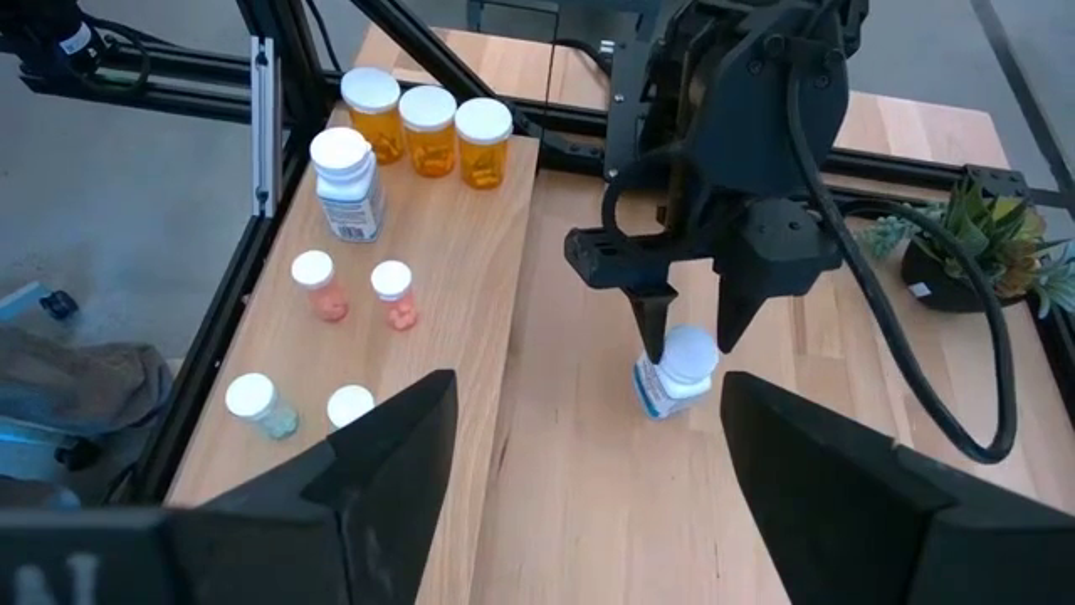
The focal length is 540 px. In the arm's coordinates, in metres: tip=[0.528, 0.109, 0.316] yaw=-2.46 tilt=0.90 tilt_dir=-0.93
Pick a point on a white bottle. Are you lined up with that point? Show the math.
White bottle: at (341, 152)
Spot straight below the gripper: (524, 555)
Error right in the image ≈ -0.136 m
Error up in the image ≈ 0.238 m
Image right, in the arm's axes = (cos(yaw), sin(yaw)) = (cos(-2.46), sin(-2.46)) = (-0.777, -0.630)
Image up, in the arm's axes = (-sin(yaw), cos(yaw)) = (0.630, -0.777)
Move = error right × image right + error up × image up = -0.136 × (-0.777, -0.630) + 0.238 × (0.630, -0.777) = (0.256, -0.099) m
Goal = tip + move = (0.528, 0.109) + (0.256, -0.099) = (0.784, 0.010) m
Length of the move = √(0.256² + (-0.099)²) = 0.274 m
Lined up (within 0.02 m)? 0.274 ≥ 0.02, so no
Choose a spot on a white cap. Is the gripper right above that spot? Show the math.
White cap: at (427, 101)
Spot straight below the gripper: (524, 555)
Error right in the image ≈ -0.088 m
Error up in the image ≈ 0.315 m
Image right, in the arm's axes = (cos(yaw), sin(yaw)) = (cos(-2.46), sin(-2.46)) = (-0.777, -0.630)
Image up, in the arm's axes = (-sin(yaw), cos(yaw)) = (0.630, -0.777)
Move = error right × image right + error up × image up = -0.088 × (-0.777, -0.630) + 0.315 × (0.630, -0.777) = (0.267, -0.189) m
Goal = tip + move = (0.528, 0.109) + (0.267, -0.189) = (0.795, -0.080) m
Length of the move = √(0.267² + (-0.189)²) = 0.327 m
Lined up (within 0.02 m)? 0.327 ≥ 0.02, so no
